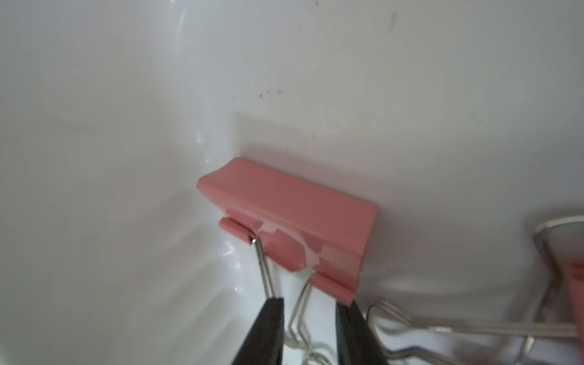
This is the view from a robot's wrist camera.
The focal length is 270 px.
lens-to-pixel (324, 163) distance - 0.08 m
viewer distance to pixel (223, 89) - 0.08 m
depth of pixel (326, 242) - 0.07 m
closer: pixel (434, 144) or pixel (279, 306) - pixel (434, 144)
